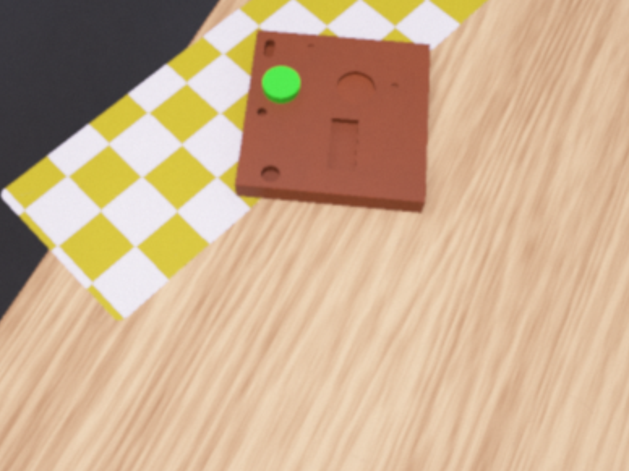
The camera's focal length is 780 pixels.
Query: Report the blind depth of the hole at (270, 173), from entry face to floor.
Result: roughly 1.2 cm
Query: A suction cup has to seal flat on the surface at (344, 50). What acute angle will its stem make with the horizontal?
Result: roughly 90 degrees
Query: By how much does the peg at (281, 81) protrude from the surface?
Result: roughly 1.2 cm
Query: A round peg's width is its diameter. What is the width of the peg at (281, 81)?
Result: roughly 4.0 cm
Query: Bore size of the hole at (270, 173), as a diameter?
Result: roughly 2.0 cm
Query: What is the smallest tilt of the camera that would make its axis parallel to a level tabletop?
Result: roughly 67 degrees
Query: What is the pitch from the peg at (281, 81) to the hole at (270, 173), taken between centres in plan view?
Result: roughly 10.6 cm
